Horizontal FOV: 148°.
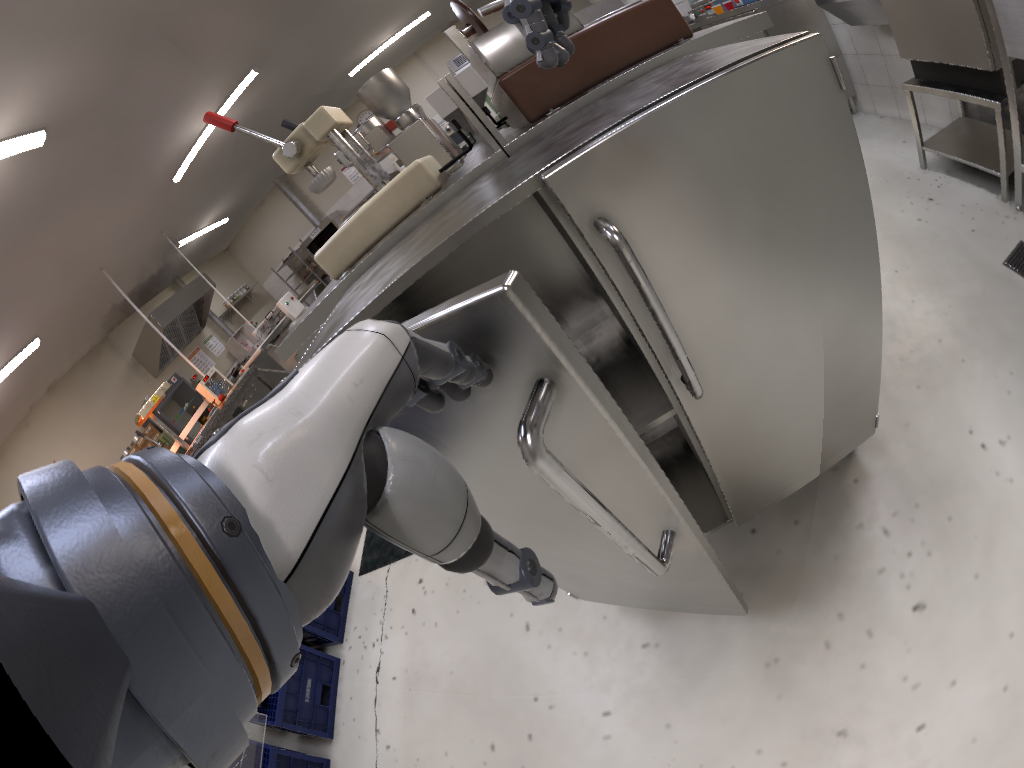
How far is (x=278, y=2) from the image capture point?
1334mm

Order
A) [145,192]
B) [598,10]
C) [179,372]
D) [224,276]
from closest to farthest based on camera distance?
1. [145,192]
2. [598,10]
3. [179,372]
4. [224,276]

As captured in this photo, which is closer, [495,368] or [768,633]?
[495,368]

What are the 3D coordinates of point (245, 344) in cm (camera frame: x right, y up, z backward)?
(-373.7, 55.4, -469.4)

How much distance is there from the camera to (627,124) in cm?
28.7

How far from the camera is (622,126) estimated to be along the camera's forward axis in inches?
11.38

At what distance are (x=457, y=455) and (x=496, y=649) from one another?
0.893 meters

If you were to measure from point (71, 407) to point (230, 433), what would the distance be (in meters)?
4.947

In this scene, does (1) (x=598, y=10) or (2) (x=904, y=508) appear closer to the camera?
(2) (x=904, y=508)

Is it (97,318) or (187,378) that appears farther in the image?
(187,378)

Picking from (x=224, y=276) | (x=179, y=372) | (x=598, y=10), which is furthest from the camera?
(x=224, y=276)

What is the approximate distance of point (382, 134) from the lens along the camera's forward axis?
38.29 inches

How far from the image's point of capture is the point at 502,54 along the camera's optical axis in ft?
1.763

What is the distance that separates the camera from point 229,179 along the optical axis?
3304 millimetres

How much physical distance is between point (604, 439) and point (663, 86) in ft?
1.255

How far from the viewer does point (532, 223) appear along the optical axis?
644 mm

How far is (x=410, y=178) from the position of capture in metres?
0.671

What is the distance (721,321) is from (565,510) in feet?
0.898

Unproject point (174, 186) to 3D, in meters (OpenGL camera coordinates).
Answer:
(-2.982, 1.745, -2.299)

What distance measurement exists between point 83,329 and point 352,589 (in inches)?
153.43

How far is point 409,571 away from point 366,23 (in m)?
4.329

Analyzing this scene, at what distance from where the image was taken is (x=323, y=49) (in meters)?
2.386

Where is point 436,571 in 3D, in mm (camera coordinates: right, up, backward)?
(-268, -665, -1287)
